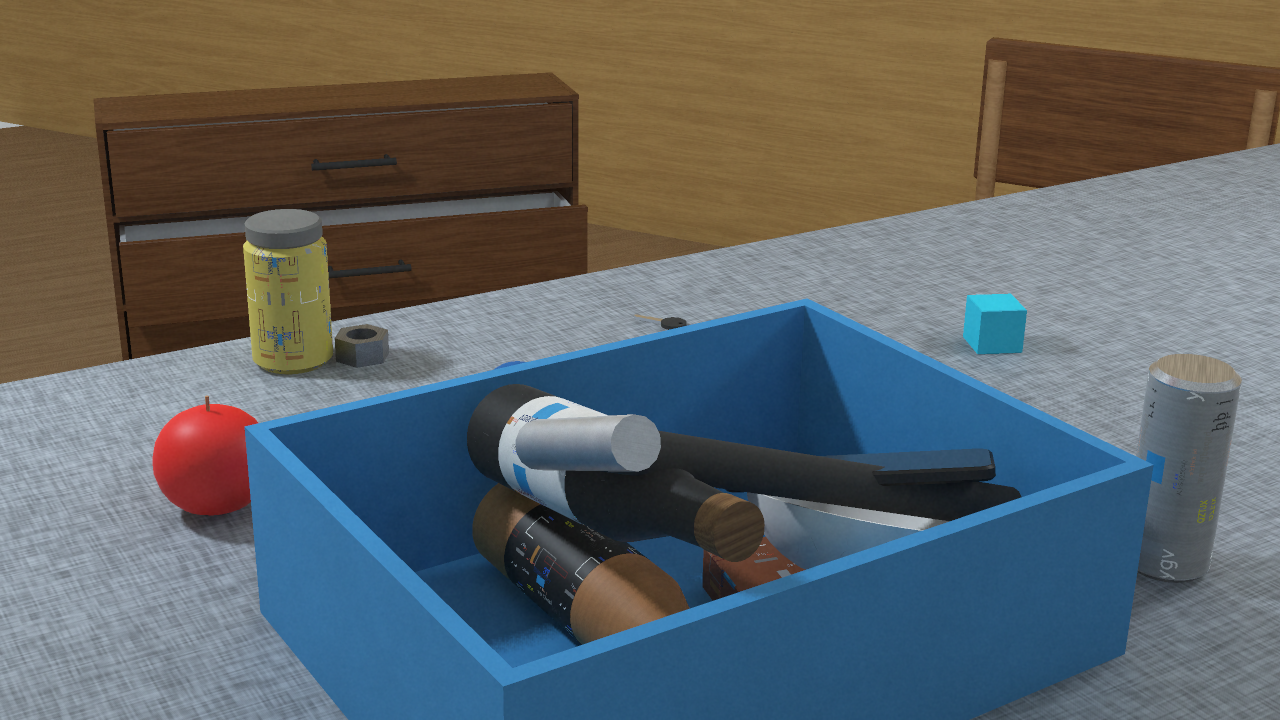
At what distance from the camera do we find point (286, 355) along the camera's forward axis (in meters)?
1.269

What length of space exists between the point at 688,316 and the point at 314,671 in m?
0.603

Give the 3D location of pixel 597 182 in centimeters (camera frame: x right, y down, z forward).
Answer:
(-11.2, -46.6, 427.9)

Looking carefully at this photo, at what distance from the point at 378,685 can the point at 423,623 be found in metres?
0.086

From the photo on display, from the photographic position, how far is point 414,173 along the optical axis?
255.3 centimetres

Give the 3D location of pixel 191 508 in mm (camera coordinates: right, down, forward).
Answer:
(-287, 95, 1042)

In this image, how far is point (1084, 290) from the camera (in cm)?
148.8

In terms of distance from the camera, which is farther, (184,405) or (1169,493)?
(184,405)

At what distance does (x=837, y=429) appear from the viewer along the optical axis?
3.600 feet

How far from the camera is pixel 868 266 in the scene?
154.1 cm

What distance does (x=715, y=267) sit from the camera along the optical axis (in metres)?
1.531

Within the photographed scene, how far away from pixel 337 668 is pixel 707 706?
21.7 centimetres

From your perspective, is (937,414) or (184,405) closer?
(937,414)

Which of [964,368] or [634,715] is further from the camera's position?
[964,368]

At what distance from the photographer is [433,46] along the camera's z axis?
4369mm

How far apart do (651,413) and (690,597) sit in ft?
0.454

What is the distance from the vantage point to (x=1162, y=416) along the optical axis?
967mm
